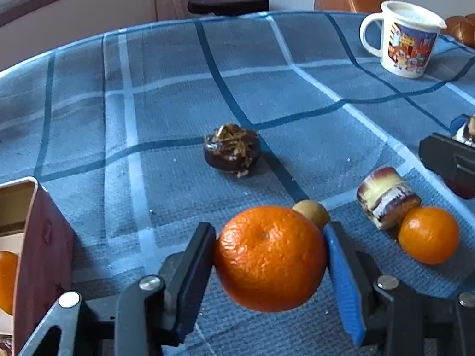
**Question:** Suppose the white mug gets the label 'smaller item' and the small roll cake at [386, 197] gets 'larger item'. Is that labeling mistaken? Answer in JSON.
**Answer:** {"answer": "yes"}

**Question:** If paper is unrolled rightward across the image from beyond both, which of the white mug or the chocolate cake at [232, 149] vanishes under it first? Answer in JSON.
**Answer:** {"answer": "the chocolate cake"}

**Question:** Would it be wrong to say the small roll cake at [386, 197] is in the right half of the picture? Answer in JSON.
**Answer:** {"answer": "no"}

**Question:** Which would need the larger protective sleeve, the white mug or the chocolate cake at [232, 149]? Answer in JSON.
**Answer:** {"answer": "the white mug"}

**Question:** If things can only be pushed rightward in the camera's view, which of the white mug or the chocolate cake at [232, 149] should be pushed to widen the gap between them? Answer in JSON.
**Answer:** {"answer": "the white mug"}

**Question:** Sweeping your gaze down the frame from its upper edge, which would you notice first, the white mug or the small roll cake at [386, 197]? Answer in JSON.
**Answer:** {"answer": "the white mug"}

